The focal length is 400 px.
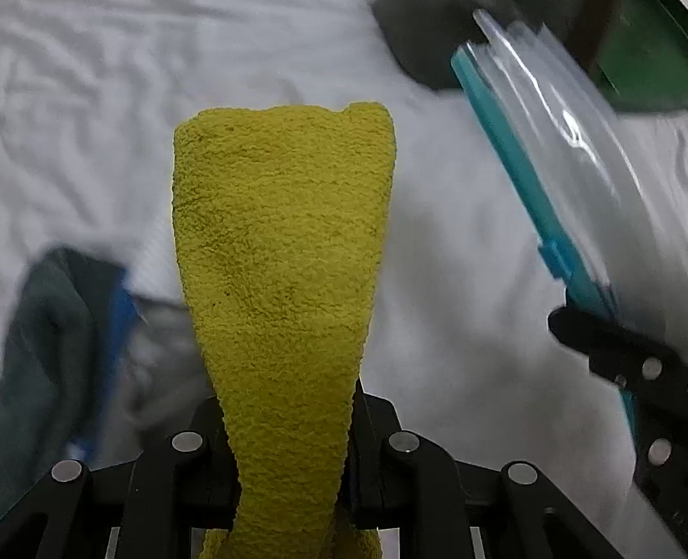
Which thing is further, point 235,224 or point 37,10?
point 37,10

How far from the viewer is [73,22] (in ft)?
0.764

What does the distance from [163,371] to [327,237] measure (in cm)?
12.8

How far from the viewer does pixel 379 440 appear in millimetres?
83

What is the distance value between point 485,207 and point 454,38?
102 mm

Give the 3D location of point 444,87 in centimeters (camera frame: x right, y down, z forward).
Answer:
(6.6, -11.8, 22.5)

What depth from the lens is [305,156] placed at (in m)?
0.102

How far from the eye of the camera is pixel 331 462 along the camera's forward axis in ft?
0.246

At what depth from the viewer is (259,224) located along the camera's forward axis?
0.094 metres

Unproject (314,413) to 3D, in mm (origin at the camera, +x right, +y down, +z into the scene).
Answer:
(-5, 27, 78)

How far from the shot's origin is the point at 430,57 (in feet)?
0.707

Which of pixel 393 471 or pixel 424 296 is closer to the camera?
pixel 393 471

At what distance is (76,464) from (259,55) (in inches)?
9.64

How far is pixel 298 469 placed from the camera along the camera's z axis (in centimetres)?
7.3

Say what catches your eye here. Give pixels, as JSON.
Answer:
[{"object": "green tray", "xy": [677, 68]}]

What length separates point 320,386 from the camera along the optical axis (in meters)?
0.080

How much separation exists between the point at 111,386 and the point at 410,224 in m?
0.169

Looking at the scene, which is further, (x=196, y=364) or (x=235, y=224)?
(x=196, y=364)
